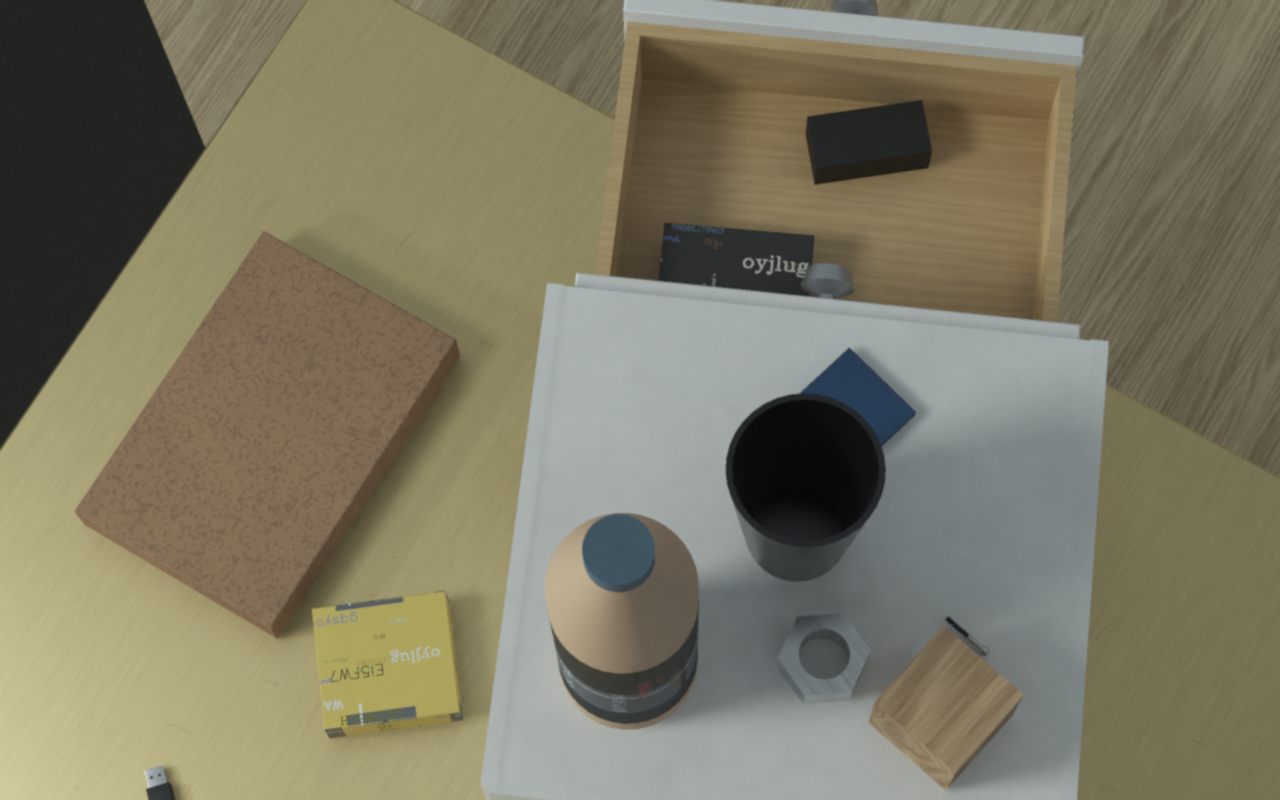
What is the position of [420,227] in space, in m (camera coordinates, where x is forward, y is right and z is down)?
(1.917, -0.148, -0.116)

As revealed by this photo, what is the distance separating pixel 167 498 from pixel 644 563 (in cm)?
72.8

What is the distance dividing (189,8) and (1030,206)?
5.139 ft

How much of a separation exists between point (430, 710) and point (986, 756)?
1.729 ft

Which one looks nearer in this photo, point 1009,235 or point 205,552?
point 1009,235

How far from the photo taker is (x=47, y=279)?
243.4 cm

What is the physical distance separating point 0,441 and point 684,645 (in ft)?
4.62

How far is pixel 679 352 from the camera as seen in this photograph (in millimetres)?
1417

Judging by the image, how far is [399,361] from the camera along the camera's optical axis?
1852 millimetres

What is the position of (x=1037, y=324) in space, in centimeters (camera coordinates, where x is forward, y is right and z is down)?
(143.0, 20.0, -3.8)

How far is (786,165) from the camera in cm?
163.2

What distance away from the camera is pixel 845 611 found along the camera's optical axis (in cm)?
137.6

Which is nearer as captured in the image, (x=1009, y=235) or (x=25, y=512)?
(x=1009, y=235)

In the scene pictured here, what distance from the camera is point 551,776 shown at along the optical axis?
135.4 cm

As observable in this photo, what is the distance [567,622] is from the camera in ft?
3.98

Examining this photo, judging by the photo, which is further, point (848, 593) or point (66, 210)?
point (66, 210)

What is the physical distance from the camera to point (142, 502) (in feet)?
5.99

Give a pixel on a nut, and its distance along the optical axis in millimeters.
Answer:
(823,630), 1356 millimeters

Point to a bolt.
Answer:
[968, 637]
